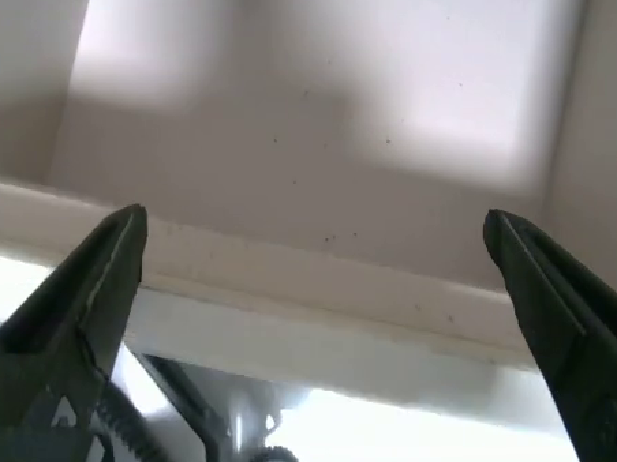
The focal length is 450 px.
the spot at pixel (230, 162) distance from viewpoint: 30 cm.
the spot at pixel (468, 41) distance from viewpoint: 31 cm.
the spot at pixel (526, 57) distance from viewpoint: 31 cm.
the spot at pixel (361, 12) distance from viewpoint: 30 cm.
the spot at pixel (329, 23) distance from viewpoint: 30 cm.
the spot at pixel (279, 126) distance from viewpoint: 30 cm.
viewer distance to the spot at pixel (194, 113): 30 cm.
